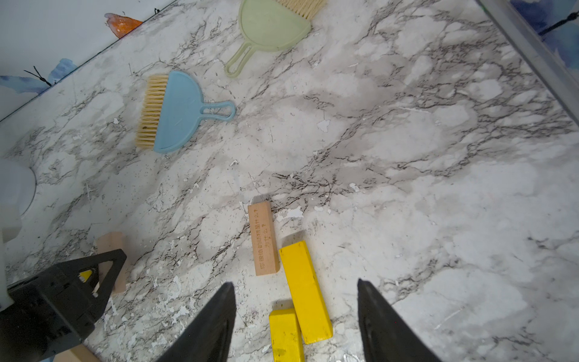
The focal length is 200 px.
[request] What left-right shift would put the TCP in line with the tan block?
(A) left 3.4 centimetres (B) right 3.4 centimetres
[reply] A
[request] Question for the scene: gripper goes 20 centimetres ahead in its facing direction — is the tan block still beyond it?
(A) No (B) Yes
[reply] A
